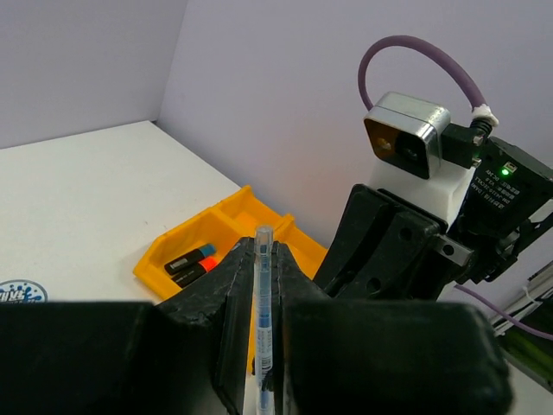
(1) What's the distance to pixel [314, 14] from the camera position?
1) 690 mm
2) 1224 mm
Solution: 1
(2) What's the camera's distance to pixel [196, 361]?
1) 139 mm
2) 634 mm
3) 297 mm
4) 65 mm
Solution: 4
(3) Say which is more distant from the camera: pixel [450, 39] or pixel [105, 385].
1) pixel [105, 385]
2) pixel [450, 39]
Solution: 2
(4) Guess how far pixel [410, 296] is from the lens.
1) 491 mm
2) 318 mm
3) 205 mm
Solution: 3
